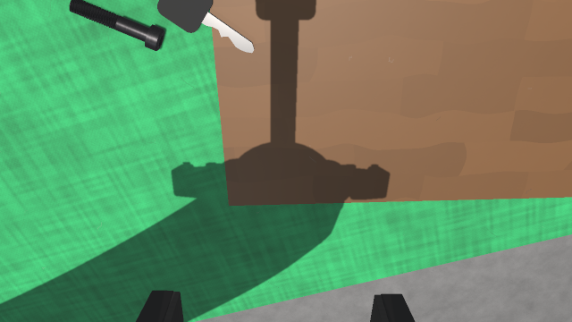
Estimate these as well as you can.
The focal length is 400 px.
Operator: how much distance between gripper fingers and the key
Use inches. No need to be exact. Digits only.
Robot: 6
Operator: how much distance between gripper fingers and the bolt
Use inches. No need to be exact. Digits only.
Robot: 6
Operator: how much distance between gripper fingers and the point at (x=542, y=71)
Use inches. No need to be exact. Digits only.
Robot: 8
